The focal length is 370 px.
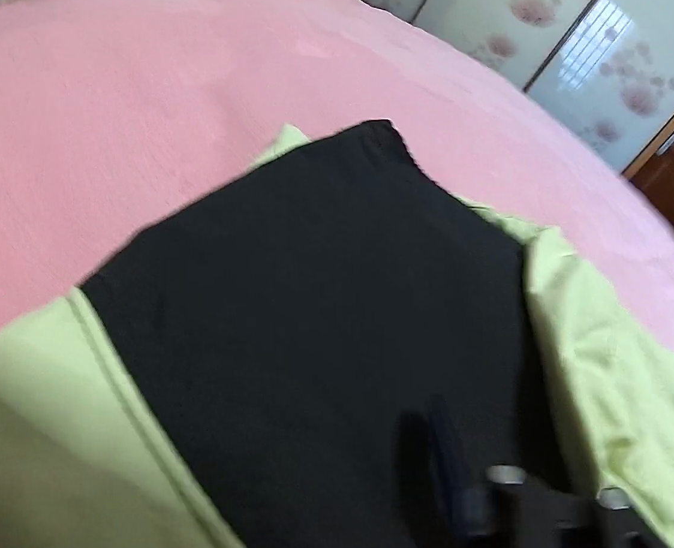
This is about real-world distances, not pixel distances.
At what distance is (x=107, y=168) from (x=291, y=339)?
5.26 inches

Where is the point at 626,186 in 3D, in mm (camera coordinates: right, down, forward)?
(990, -337, 972)

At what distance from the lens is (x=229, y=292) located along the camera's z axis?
0.119 meters

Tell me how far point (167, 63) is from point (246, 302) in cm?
27.0

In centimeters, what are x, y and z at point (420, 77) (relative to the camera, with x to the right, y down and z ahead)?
(13.3, -33.6, 55.3)

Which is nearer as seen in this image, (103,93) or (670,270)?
(103,93)

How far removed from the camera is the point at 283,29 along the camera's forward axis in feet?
1.529

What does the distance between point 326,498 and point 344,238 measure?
0.340 feet

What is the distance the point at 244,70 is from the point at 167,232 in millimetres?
248

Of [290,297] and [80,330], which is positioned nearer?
[80,330]

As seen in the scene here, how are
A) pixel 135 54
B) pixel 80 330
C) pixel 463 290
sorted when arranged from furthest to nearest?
1. pixel 135 54
2. pixel 463 290
3. pixel 80 330

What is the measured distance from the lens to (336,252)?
15.1cm

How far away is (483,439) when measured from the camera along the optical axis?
118mm

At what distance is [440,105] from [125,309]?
1.597ft

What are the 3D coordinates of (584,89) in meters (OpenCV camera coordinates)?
(1.249, -1.016, 1.435)

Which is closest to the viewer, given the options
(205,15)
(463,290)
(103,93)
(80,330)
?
(80,330)

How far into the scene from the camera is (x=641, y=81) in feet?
4.025

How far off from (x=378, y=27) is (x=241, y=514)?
3.183 ft

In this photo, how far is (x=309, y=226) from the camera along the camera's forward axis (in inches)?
6.09

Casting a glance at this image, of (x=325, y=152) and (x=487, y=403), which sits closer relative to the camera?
(x=487, y=403)

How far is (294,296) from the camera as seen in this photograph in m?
0.128

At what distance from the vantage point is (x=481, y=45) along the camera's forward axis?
5.244ft

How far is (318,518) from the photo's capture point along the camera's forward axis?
84mm
